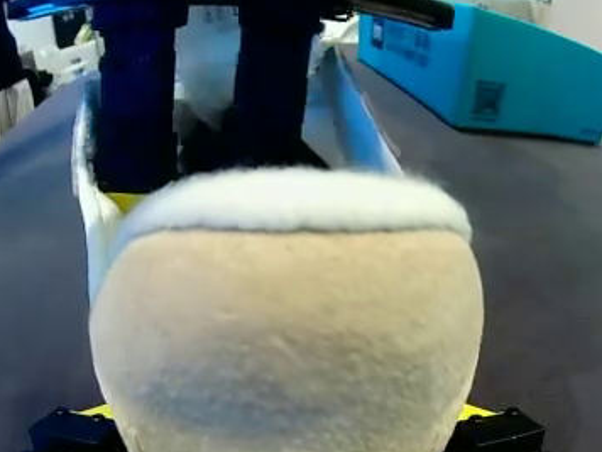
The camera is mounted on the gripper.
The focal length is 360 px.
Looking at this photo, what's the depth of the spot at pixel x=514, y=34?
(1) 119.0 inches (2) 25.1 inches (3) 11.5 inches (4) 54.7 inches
3
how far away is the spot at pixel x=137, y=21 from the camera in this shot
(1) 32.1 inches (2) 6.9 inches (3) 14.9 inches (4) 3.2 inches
4
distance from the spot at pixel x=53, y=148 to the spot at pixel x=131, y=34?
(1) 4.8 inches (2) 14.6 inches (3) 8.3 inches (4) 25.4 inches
2
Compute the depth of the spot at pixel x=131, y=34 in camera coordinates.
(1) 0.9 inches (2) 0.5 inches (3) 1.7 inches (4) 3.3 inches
4
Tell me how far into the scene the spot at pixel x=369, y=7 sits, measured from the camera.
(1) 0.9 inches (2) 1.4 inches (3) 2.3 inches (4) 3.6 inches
4
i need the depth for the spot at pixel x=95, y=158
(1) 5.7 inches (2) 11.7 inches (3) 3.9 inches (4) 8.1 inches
3
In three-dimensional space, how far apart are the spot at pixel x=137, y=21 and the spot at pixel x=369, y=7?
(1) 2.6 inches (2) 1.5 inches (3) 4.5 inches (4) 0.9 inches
1
